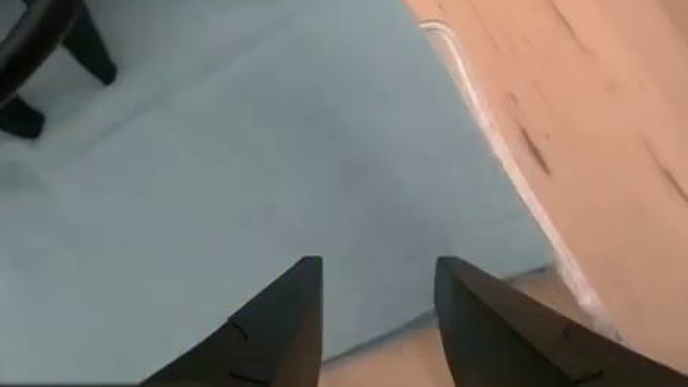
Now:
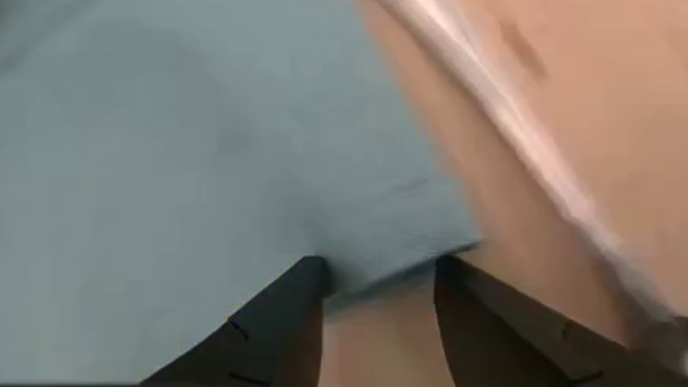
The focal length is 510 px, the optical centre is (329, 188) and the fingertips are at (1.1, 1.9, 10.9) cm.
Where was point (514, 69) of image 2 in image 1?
[528, 165]
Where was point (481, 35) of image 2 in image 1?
[504, 133]
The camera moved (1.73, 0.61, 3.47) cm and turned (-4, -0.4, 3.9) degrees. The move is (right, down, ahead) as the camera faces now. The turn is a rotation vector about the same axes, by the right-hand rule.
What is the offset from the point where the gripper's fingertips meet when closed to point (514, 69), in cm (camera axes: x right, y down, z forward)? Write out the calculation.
Same point in image 1: (528, 165)
Lens distortion: small
Corrected for the turn = (528, 165) rotated by (4, 0.4, -3.9) degrees = (530, 115)
Parallax in y = 115 − 69 = 46 px
Pixels from centre = 115 − 188 = -73 px
Depth = (focal length × move down − pixels from centre × move ahead) ÷ parallax = (510 × 0.61 − (-73) × 3.47) ÷ 46 = (311.1 − (-253.31)) ÷ 46 = 564.41 ÷ 46 = 12.3 cm
Right of the camera = (x − centre x) × depth ÷ focal length = (514 − 329) × 12.3 ÷ 510 = 4.5 cm
Down from the camera = (y − centre y) × depth ÷ focal length = (69 − 188) × 12.3 ÷ 510 = -2.9 cm
From the fingertips = (right, down, depth) − fingertips = (4.5, -2.9, 12.3) − (1.1, 1.9, 10.9) = (3.4, -4.8, 1.4) cm
Between the fingers? no
